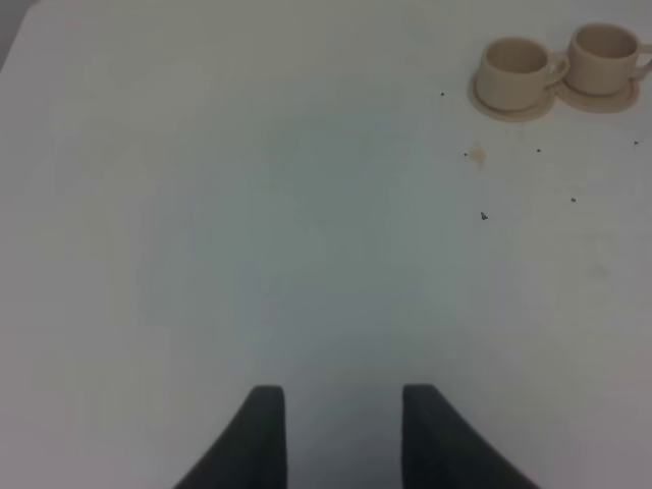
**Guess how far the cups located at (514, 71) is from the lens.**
Estimated at 51.6 centimetres.

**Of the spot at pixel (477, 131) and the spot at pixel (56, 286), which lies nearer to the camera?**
The spot at pixel (56, 286) sits closer.

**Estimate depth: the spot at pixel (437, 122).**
The camera is 51.1 centimetres from the spot at pixel (437, 122).

